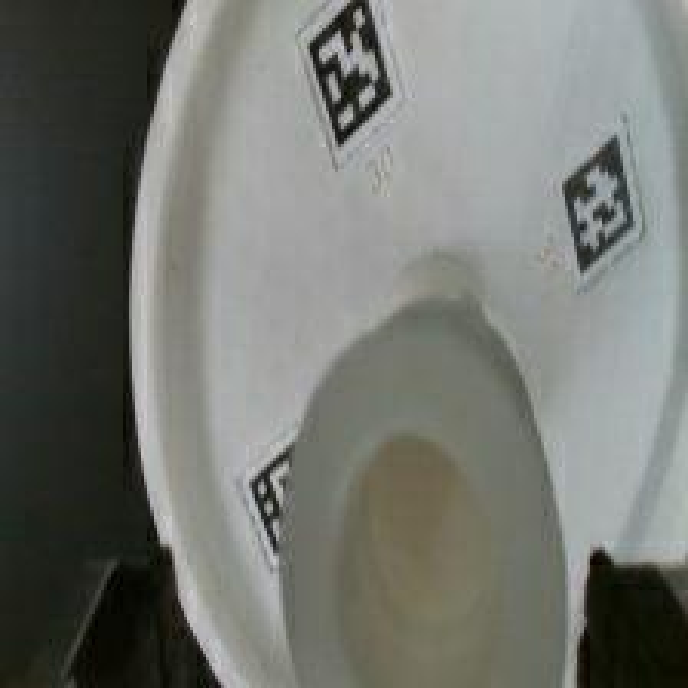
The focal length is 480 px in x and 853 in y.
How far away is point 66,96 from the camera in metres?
0.155

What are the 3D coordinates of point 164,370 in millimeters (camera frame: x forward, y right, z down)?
(159, -60, 6)

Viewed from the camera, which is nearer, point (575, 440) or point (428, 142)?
point (428, 142)

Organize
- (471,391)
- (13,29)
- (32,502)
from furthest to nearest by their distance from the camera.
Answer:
(32,502), (13,29), (471,391)

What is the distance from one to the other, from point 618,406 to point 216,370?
0.149 meters

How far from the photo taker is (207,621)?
174 millimetres

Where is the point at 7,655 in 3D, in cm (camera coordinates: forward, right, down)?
(19.0, -13.5, 7.0)

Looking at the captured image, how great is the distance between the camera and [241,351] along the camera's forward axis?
0.556 ft

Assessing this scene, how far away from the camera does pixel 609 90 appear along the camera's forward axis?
0.161 meters

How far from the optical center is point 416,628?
8.7 cm

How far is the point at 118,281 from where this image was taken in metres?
0.166

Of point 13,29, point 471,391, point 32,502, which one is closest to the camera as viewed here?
point 471,391

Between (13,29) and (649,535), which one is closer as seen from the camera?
(13,29)

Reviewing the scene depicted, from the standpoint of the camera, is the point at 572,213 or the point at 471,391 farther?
the point at 572,213

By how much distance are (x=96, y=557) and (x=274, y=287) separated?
0.092 metres

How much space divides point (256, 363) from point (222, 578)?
0.162 ft

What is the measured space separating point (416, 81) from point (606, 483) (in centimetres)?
11.6

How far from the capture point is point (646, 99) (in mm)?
162

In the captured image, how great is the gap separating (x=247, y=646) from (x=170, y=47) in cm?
12.5

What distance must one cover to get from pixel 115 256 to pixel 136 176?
1.8cm

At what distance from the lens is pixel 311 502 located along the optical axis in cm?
7.7

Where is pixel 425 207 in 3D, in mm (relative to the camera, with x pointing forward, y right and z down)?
(165, 26, -25)

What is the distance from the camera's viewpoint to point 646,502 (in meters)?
0.192
